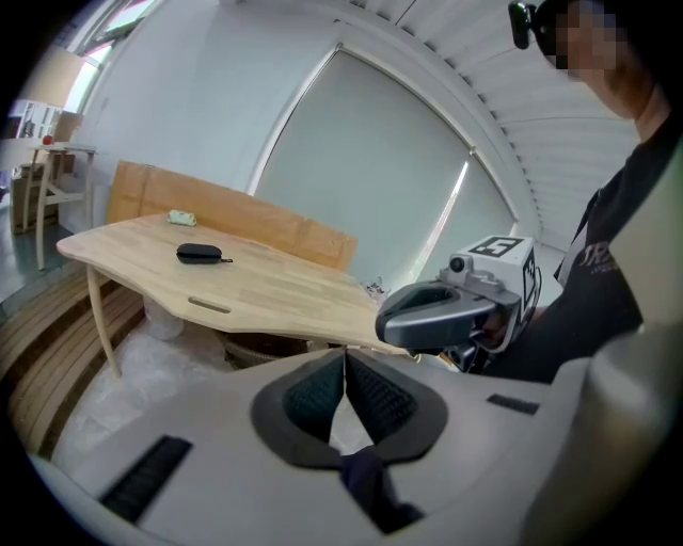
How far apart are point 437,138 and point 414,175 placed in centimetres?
52.0

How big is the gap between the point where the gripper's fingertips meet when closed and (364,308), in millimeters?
664

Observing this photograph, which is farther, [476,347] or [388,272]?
[388,272]

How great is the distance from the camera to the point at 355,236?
4.407 feet

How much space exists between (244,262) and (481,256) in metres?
0.761

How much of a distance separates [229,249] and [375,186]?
3.798 feet

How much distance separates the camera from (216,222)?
2.755 ft

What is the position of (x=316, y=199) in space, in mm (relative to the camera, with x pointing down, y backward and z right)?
(-551, -1168, -195)

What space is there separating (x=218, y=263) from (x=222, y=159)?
77.8 cm

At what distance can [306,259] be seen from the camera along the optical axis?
1.117 metres

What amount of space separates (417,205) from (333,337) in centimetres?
144.3

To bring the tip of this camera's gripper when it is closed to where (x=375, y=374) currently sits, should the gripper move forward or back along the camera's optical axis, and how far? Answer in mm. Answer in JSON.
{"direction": "back", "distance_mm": 34}

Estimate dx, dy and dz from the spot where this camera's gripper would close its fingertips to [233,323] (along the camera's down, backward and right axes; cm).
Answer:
(7.1, -22.2, -26.7)

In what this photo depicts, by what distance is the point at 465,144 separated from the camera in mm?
1250

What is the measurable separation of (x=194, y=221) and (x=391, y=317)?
1.127 m

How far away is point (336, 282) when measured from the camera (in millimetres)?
943

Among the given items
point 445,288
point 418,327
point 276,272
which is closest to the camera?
point 418,327

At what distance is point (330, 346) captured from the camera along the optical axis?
0.494m

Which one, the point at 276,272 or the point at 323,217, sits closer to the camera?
the point at 276,272

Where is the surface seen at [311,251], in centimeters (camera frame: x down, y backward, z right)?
(-14.4, -111.4, -21.6)

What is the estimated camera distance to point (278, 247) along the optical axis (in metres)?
1.029

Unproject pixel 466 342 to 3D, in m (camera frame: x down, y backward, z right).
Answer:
(0.063, -0.114, 0.109)

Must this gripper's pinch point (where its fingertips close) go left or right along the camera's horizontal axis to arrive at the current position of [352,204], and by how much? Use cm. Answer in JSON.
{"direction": "right", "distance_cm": 7.9}

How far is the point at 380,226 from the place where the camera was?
1.370 meters

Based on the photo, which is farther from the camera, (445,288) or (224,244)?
(224,244)

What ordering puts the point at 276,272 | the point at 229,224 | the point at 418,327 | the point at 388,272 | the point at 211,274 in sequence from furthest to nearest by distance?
the point at 388,272
the point at 229,224
the point at 276,272
the point at 211,274
the point at 418,327

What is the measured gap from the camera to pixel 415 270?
1612 mm
